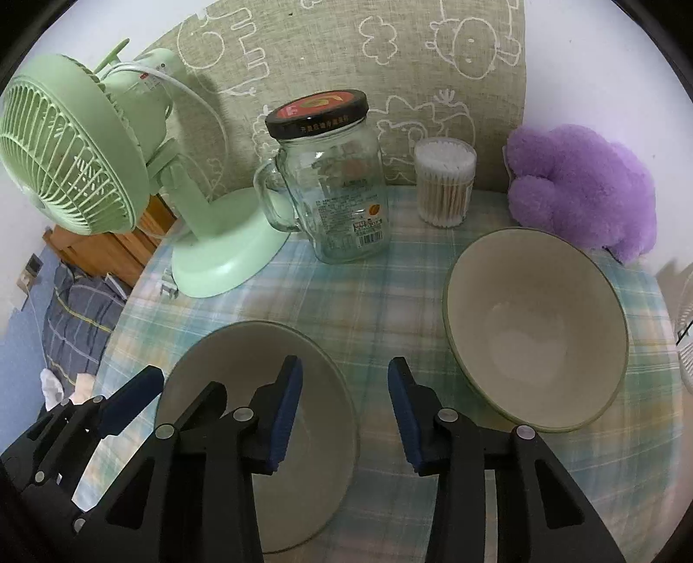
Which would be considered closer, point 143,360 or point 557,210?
point 557,210

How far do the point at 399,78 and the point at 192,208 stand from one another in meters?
0.26

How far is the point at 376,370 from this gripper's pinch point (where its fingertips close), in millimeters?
63

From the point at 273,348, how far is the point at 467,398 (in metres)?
0.13

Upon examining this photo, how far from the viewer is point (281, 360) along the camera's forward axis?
0.452ft

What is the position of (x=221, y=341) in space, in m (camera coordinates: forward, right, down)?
(0.143, -0.072, 0.026)

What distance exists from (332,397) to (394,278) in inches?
5.31

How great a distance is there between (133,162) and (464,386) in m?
0.27

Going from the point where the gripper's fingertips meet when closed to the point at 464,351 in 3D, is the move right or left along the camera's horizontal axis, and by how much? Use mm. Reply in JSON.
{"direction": "right", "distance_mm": 55}

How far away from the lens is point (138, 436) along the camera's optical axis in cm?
18.2

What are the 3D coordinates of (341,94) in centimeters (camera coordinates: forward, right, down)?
(14.8, -0.2, -14.2)

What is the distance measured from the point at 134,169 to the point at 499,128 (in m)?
0.33

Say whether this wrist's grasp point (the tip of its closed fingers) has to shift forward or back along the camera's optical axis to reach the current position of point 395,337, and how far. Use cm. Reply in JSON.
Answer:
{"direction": "forward", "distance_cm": 6.8}

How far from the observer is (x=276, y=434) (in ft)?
0.24

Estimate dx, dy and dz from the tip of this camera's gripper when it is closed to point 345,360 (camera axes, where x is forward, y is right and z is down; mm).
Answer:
(66, 0, 11)

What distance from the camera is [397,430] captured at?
159 mm

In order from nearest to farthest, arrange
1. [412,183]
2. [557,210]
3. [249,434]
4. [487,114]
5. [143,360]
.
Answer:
1. [249,434]
2. [557,210]
3. [487,114]
4. [143,360]
5. [412,183]

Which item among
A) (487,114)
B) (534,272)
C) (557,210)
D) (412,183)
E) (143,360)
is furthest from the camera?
(412,183)

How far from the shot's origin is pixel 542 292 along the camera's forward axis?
0.14m

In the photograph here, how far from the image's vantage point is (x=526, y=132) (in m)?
0.18

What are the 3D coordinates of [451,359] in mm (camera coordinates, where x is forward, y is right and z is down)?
(179, 77, 45)

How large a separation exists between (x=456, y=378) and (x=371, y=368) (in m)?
0.06

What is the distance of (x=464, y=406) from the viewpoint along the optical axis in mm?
158

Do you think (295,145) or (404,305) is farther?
(404,305)

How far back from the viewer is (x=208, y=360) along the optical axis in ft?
0.47

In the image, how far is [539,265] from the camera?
14.1 cm

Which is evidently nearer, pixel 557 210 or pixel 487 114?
pixel 557 210
